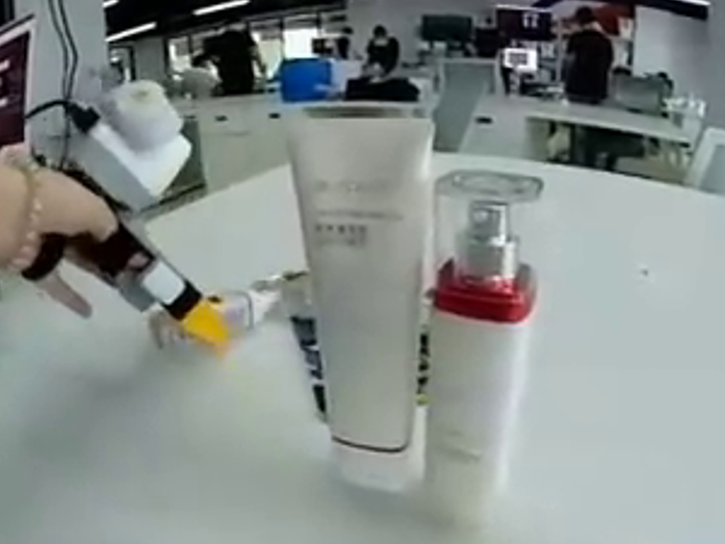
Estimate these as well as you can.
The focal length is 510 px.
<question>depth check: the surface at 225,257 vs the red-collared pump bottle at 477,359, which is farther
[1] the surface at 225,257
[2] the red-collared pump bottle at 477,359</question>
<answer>1</answer>
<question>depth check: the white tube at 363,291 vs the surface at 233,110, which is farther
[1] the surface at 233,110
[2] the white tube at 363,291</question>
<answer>1</answer>
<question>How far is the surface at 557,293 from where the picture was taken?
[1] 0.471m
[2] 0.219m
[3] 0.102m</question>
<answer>1</answer>
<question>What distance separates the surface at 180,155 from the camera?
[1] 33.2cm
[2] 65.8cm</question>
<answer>1</answer>
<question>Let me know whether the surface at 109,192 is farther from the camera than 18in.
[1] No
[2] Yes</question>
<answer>1</answer>
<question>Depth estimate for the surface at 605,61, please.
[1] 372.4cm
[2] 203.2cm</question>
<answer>1</answer>
